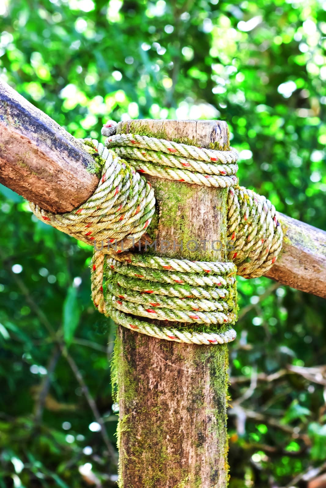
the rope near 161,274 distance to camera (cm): 66.2
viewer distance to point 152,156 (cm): 66.7
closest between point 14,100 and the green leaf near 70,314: point 14,100
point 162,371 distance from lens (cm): 67.1
